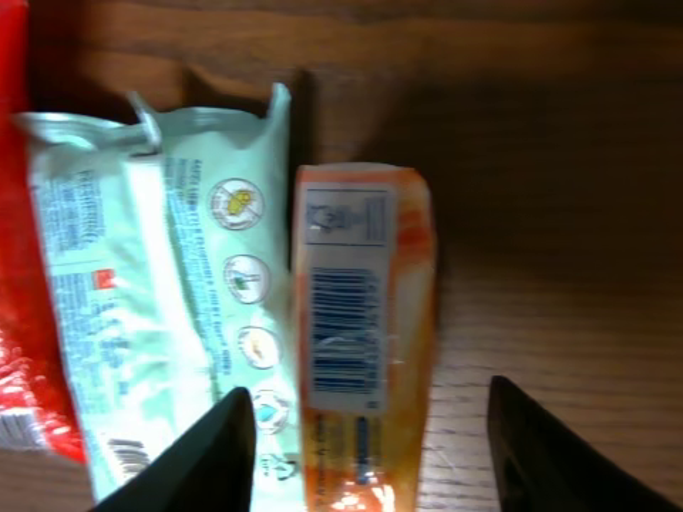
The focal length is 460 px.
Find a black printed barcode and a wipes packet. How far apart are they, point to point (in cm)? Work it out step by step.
Black printed barcode: pixel (346, 306), depth ≈ 9.0 cm
Wipes packet: pixel (366, 249), depth ≈ 8.8 cm
Offset across the image ≈ 1.2 cm
Depth offset = 9.0 - 8.8 = 0.2 cm
Total distance = sqrt(offset across the image^2 + depth offset^2) = sqrt(1.2^2 + 0.2^2) = 1.2 cm
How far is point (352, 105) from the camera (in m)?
0.14
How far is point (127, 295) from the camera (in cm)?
12.3
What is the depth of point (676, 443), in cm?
13.4
